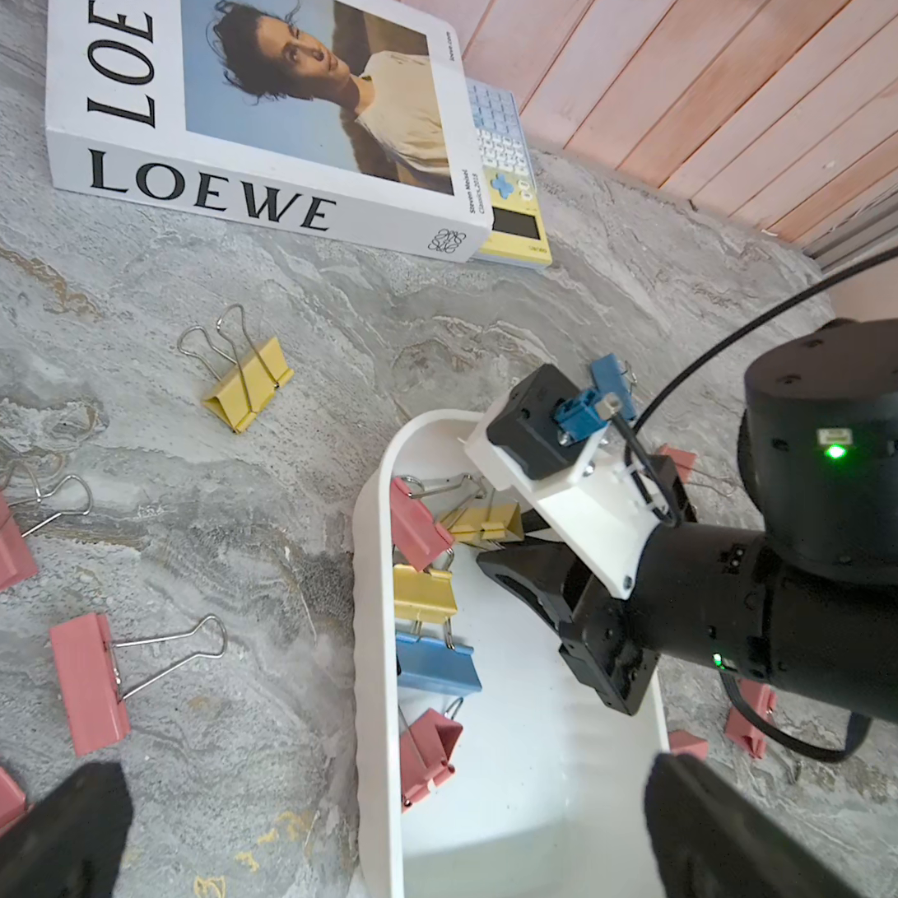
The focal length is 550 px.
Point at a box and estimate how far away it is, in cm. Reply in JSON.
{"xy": [255, 93], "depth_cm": 32.5}
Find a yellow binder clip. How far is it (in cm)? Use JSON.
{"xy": [249, 384], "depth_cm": 30.0}
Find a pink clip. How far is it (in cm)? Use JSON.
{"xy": [420, 536], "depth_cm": 30.2}
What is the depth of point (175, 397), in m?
0.296
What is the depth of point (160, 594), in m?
0.267
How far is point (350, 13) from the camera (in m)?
0.376
